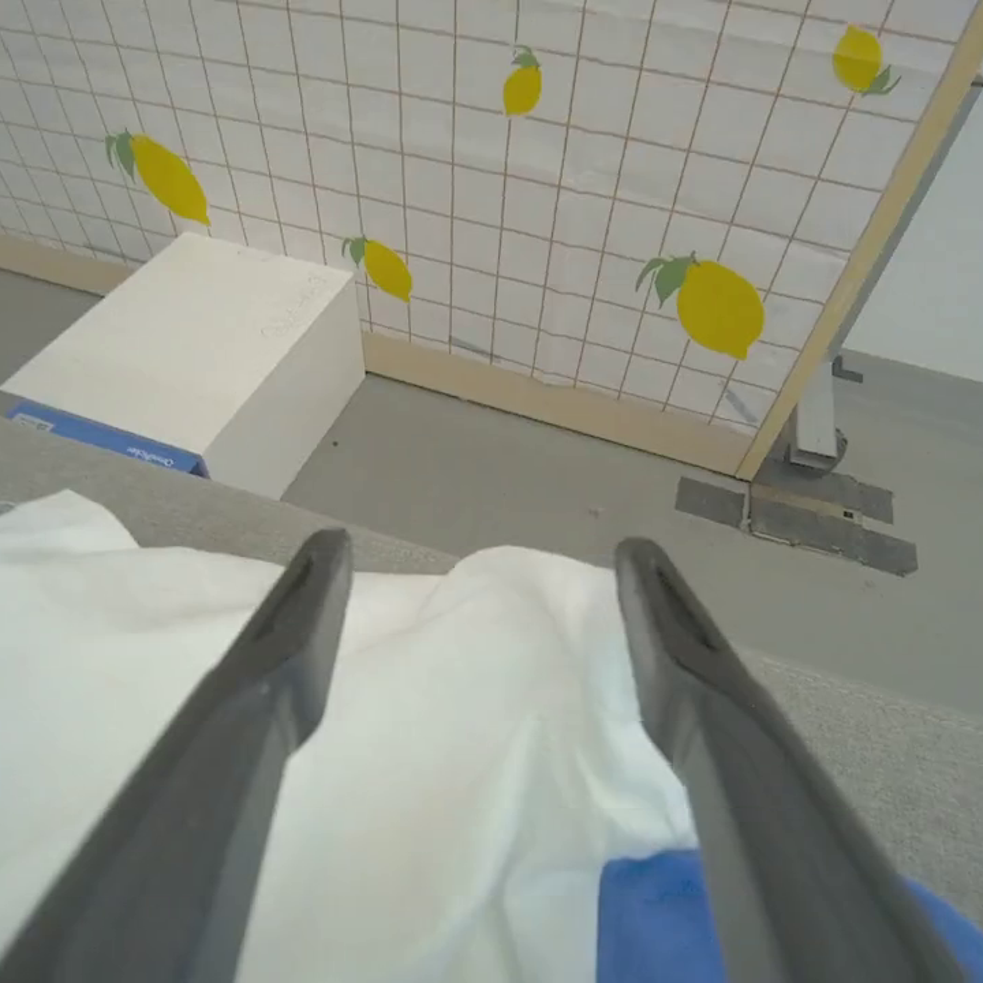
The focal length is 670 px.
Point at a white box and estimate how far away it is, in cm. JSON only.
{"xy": [209, 363], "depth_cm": 63.4}
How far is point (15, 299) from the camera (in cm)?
92.3
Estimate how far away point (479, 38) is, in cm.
51.8
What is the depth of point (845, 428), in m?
0.80
